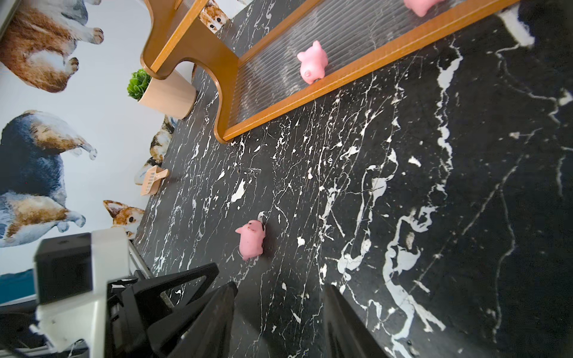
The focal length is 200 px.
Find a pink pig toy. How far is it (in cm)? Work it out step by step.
Position in the image: (313, 58)
Endpoints: (300, 69), (326, 55)
Apparent span = sqrt((326 - 300)**2 + (69 - 55)**2) = 30 px
Real span ~ 3.5 cm
Depth = focal length * real span / apparent span = 200 * 3.5 / 30 = 23.3 cm
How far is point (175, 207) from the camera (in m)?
0.493
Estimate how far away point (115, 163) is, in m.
0.636
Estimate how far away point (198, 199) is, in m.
0.426
